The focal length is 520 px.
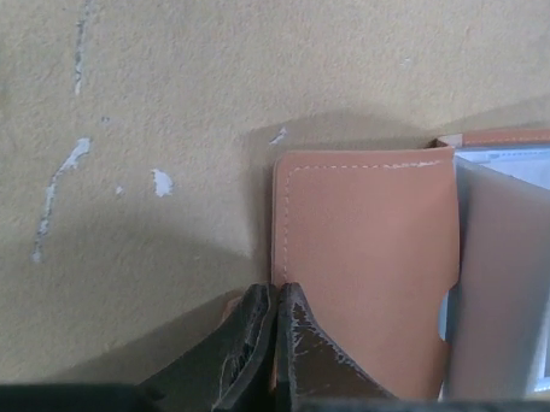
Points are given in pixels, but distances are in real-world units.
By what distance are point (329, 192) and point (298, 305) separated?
0.040 metres

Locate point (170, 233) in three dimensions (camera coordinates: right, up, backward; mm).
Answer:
(-27, -7, -137)

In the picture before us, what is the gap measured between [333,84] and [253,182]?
0.129 feet

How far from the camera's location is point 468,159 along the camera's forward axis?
168mm

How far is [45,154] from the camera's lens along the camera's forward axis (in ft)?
0.389

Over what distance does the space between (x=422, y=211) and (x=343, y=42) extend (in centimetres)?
5.7

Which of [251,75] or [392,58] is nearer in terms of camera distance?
[251,75]

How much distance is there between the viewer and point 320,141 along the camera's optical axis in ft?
0.518

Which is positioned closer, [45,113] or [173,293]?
[45,113]

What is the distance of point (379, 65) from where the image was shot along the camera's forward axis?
0.166 m

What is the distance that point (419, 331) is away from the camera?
0.536 feet

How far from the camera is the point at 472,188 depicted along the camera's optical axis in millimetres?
158

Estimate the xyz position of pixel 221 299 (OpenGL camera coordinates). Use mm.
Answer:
(-15, -27, -149)

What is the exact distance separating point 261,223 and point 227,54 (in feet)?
0.157

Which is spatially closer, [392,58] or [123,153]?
[123,153]

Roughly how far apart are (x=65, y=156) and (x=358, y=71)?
9.0 cm

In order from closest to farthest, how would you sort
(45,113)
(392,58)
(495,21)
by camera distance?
(45,113)
(392,58)
(495,21)

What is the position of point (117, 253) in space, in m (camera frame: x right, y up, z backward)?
(-0.039, -0.012, -0.131)

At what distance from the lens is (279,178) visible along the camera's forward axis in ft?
0.476

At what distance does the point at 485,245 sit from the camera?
15.4 centimetres

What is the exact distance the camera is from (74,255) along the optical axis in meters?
0.125

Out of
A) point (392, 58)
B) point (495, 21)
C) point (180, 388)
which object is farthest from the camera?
point (495, 21)

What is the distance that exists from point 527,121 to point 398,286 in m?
0.108
